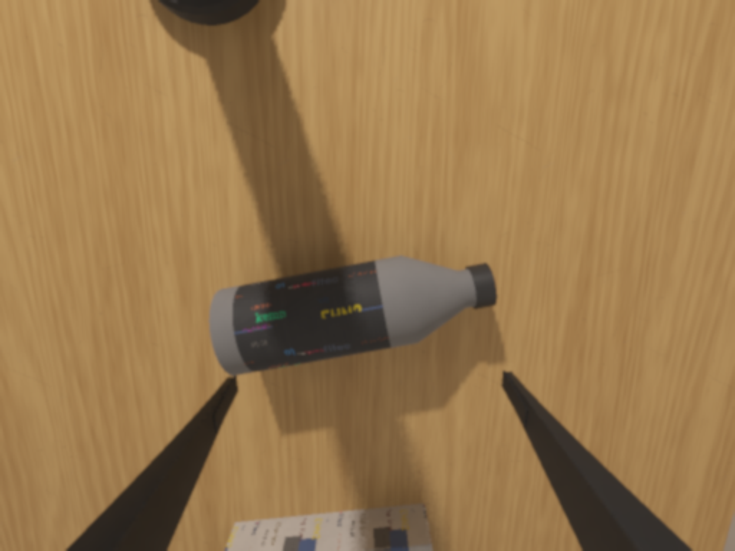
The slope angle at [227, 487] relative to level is 0 degrees.
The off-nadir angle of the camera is 13 degrees.
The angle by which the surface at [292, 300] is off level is 41 degrees.
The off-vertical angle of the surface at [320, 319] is 77 degrees.
